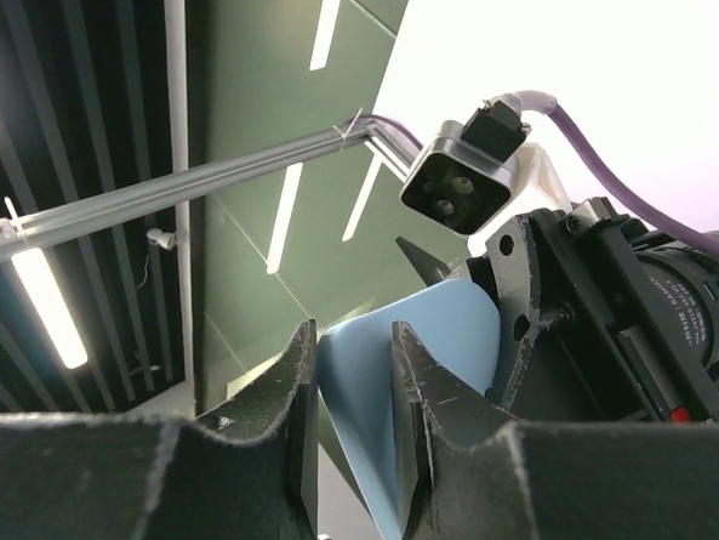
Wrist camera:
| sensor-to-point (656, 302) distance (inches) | 6.2 |
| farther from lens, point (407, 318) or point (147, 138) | point (147, 138) |
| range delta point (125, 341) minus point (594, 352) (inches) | 123.3 |
